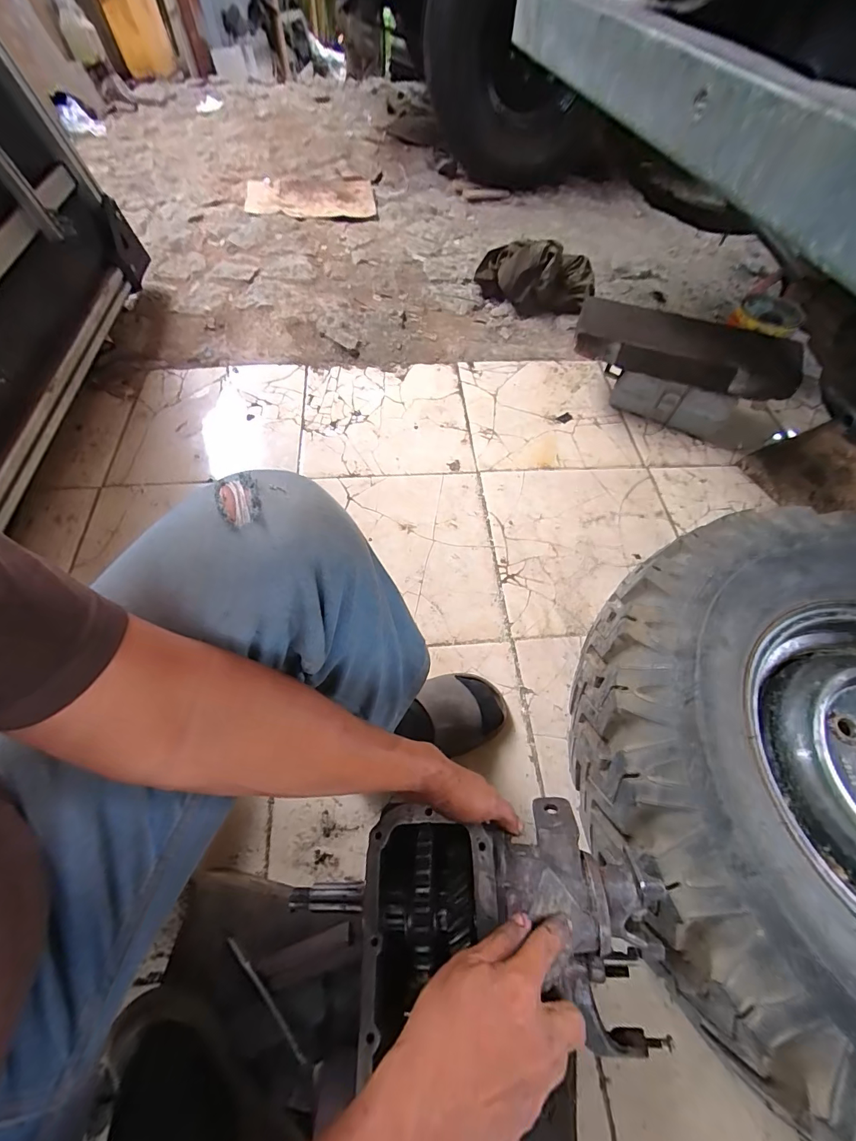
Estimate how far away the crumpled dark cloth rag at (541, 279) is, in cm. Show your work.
Opposite edges: (473, 278), (594, 278)
Actual size: about 36.2 cm
Size in the image = 594 - 473 = 121 px
Focal length: about 410 px
Depth = focal length * actual size / size in the image = 410 * 36.2 / 121 = 122.7 cm
